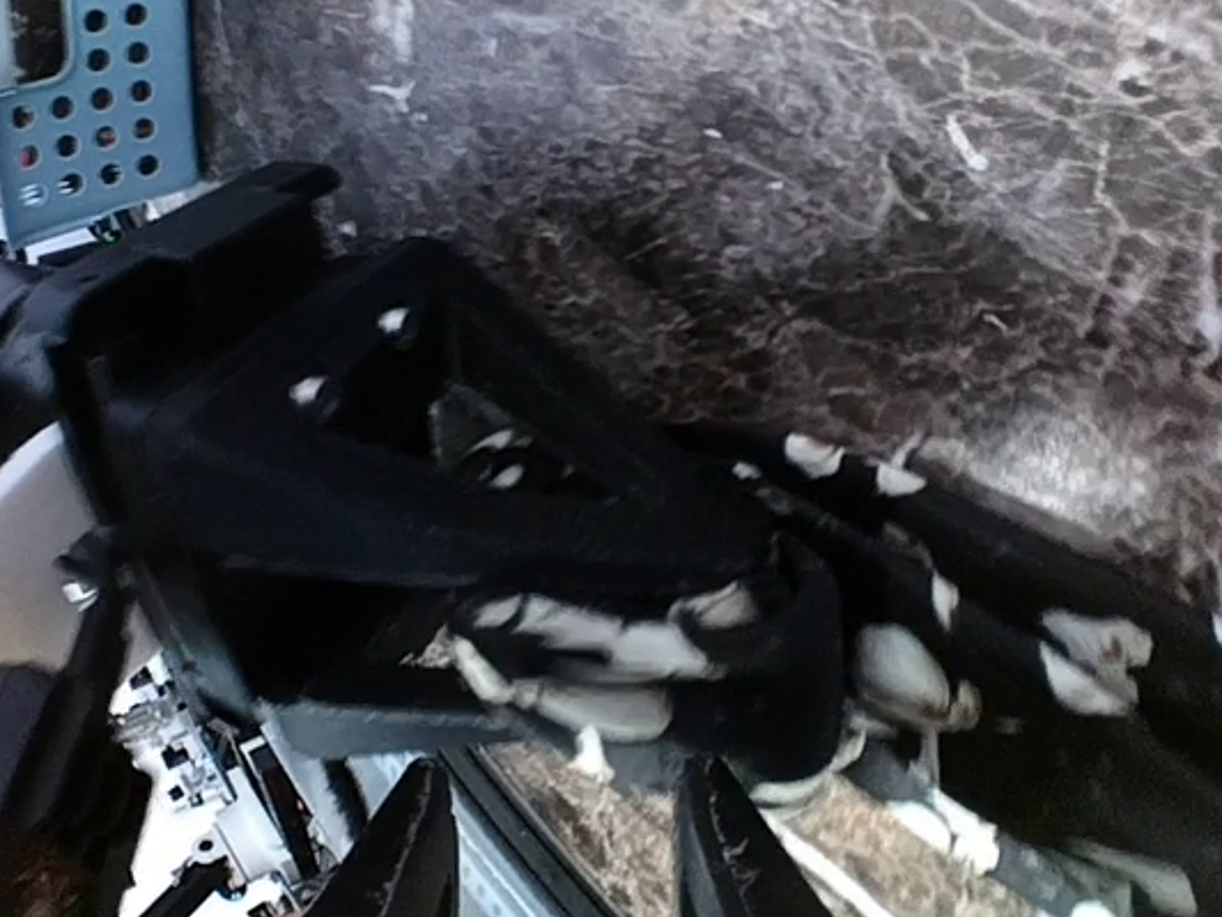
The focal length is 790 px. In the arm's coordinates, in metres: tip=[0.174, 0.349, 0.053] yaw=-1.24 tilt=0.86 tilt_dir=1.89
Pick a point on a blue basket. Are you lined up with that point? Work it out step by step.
Blue basket: pixel (90, 141)
Spot straight below the gripper: (768, 645)
Error right in the picture ≈ -0.264 m
Error up in the picture ≈ 0.069 m
Picture right, in the arm's axes = (cos(yaw), sin(yaw)) = (cos(-1.24), sin(-1.24)) = (0.325, -0.946)
Picture up, in the arm's axes = (-sin(yaw), cos(yaw)) = (0.946, 0.325)
Move = error right * picture right + error up * picture up = -0.264 * (0.325, -0.946) + 0.069 * (0.946, 0.325) = (-0.021, 0.272) m
Goal = tip + move = (0.174, 0.349) + (-0.021, 0.272) = (0.153, 0.621) m
Distance to move = sqrt((-0.021)^2 + 0.272^2) = 0.273 m
Lined up (within 0.02 m)? 0.273 >= 0.02, so no
